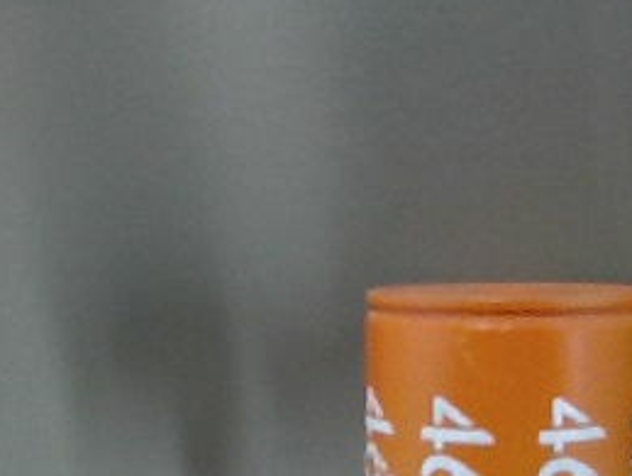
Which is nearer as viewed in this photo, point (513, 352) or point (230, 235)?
point (513, 352)

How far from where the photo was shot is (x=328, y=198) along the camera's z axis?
8.47 inches

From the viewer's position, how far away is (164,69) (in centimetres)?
21.8

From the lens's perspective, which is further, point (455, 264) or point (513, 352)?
point (455, 264)

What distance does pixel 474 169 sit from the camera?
0.213 meters

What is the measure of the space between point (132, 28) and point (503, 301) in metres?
0.093

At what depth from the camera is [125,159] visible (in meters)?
0.218

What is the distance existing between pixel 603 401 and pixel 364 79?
0.077 m

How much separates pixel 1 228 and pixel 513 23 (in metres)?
0.104

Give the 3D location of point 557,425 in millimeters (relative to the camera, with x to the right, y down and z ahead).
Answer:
(37, 29, 170)

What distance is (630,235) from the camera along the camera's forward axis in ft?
0.692

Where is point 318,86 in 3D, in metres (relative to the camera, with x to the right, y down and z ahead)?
(0.001, -0.028, 0.215)

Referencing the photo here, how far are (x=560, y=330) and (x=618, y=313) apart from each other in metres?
0.012

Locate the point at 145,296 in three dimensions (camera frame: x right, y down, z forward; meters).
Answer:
(-0.033, 0.011, 0.218)

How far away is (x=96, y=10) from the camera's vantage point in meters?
0.218

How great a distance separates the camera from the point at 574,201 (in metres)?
0.212

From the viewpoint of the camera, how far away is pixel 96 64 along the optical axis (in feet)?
0.717

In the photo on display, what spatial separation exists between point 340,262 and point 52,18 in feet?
0.232

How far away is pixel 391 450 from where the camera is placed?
179 millimetres
